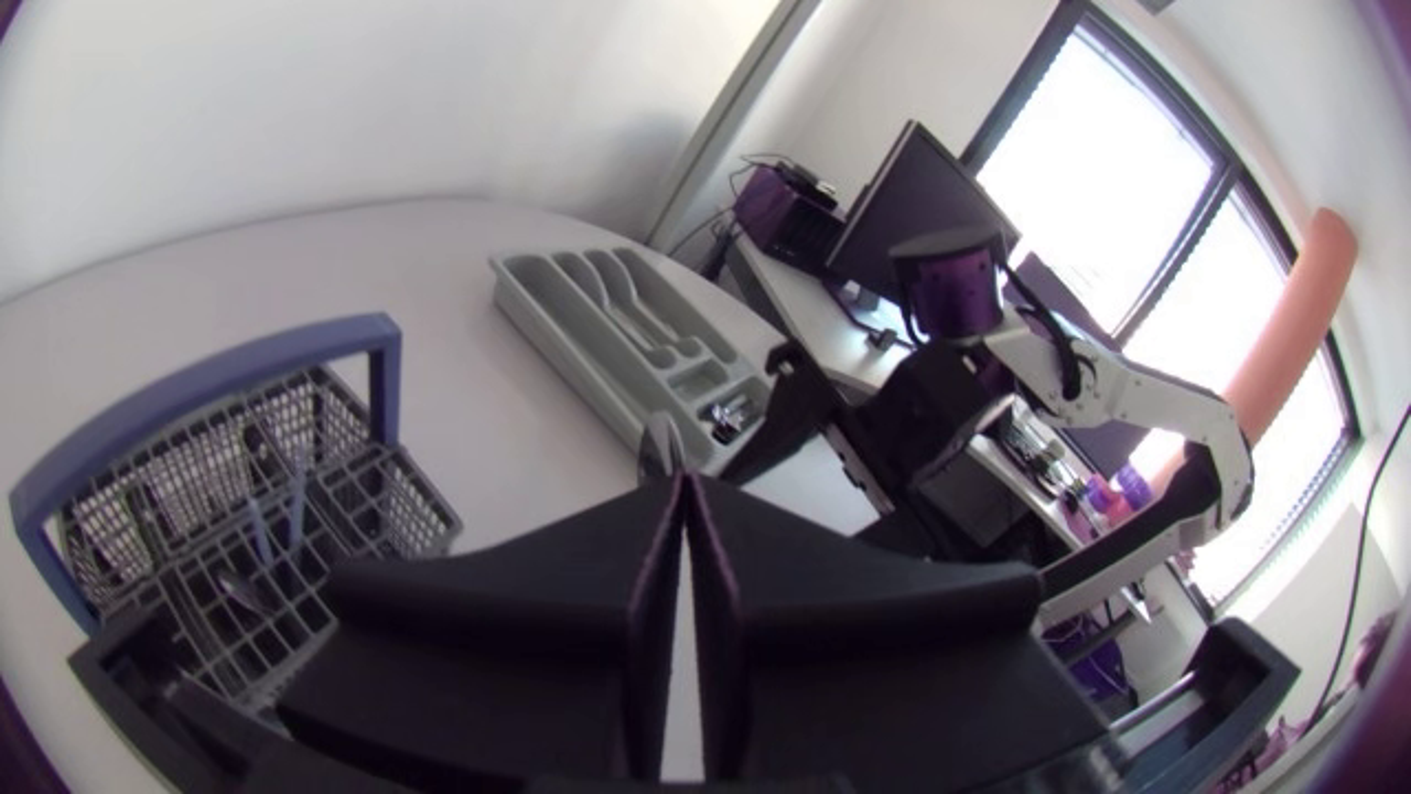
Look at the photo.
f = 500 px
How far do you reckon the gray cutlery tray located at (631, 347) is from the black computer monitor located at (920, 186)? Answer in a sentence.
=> A straight line from the gray cutlery tray located at (631, 347) to the black computer monitor located at (920, 186) would be 974 mm long.
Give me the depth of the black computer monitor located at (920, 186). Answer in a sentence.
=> Relative to the camera, the black computer monitor located at (920, 186) sits at a depth of 1141 mm.
